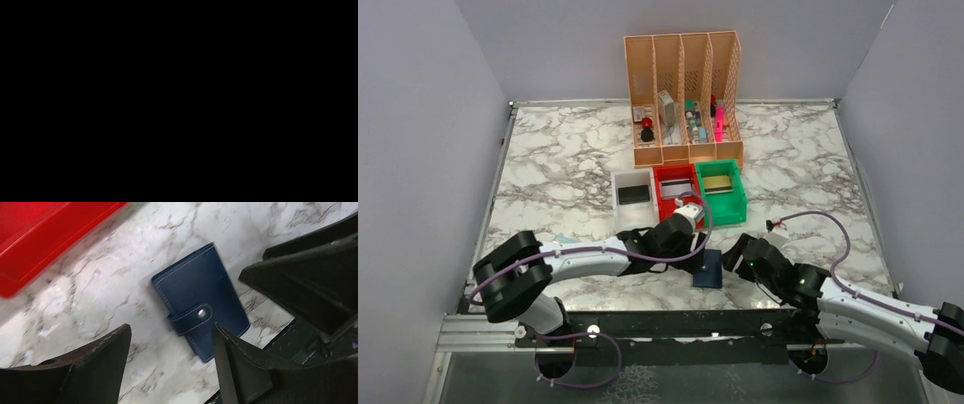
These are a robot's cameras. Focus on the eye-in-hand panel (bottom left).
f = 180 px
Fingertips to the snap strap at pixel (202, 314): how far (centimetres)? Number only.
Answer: 4.2
